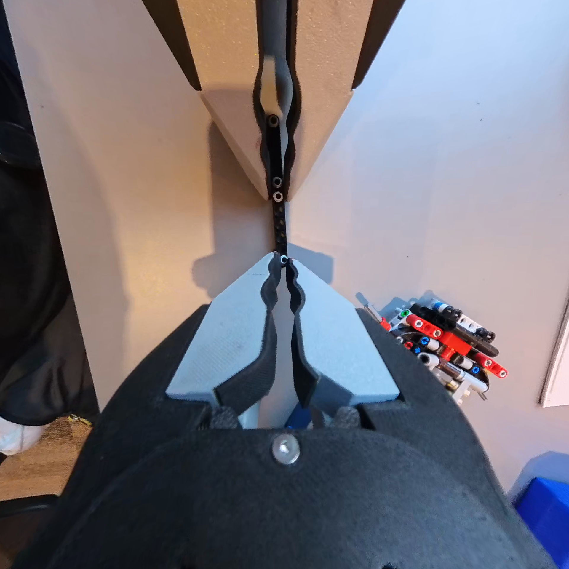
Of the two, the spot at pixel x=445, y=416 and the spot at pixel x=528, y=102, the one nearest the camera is the spot at pixel x=445, y=416.
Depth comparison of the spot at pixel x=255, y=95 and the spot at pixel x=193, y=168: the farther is the spot at pixel x=193, y=168.
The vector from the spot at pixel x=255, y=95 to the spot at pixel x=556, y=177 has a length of 21.4 cm.
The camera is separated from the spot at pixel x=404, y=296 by 17.8 cm.
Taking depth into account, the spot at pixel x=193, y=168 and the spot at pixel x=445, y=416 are 16.4 cm apart.
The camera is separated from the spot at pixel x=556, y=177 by 16.7 cm.
